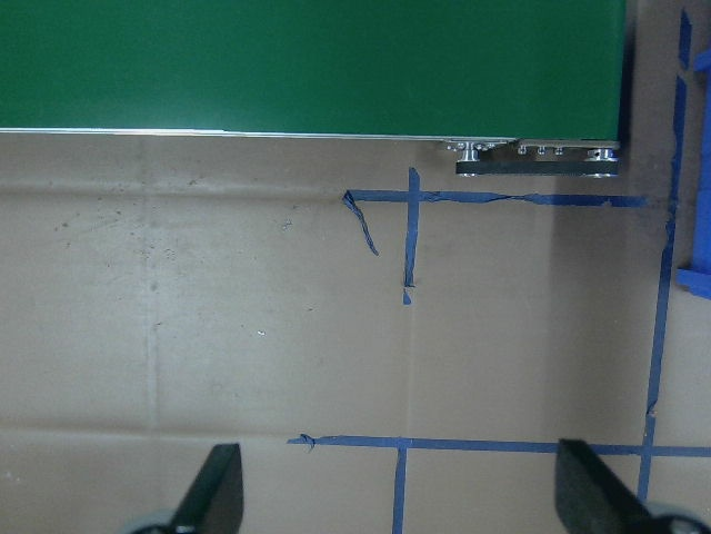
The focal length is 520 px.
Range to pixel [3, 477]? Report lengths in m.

Its depth is about 0.522 m.

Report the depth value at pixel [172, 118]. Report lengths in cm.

Depth: 40.7 cm.

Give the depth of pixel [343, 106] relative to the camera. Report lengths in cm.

Close to 40.2 cm.

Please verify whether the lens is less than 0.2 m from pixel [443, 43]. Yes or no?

No

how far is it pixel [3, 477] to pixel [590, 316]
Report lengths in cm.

Roughly 60.5 cm.

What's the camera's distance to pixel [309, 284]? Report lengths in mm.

Roughly 492 mm from the viewpoint.

